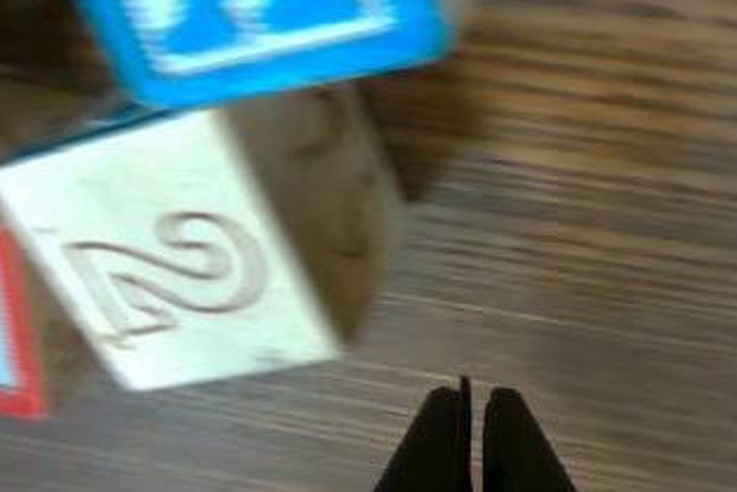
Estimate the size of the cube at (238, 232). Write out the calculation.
True span ≈ 4.2 cm
Opposite edges: (37, 263), (404, 207)
Apparent span = √((404 - 37)² + (263 - 207)²) = 371 px
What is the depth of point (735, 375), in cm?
11.0
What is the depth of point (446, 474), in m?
0.070
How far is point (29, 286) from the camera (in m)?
0.083
